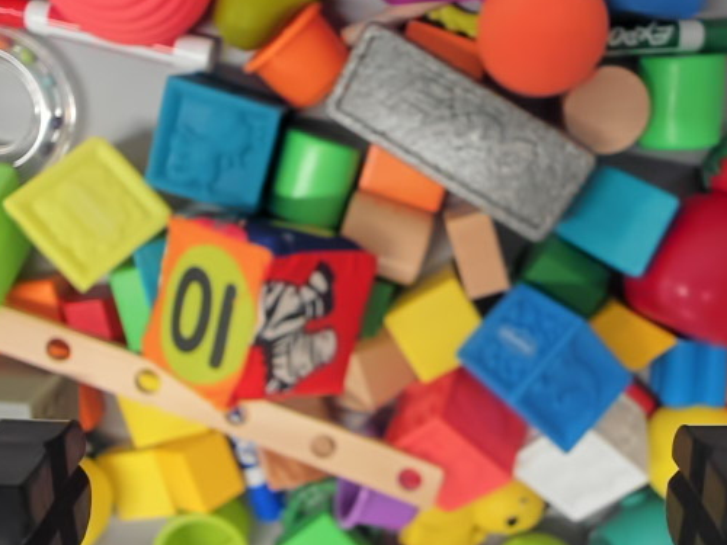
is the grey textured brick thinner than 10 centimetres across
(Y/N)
Y
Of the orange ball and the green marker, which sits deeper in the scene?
Of the pair the orange ball and the green marker, the one farther out is the green marker.
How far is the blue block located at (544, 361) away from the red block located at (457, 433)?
Between the blue block located at (544, 361) and the red block located at (457, 433), the distance is 7 centimetres.
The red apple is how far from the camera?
The range from the camera to the red apple is 36 centimetres.
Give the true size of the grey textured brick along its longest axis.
The estimate for the length of the grey textured brick is 13 centimetres.
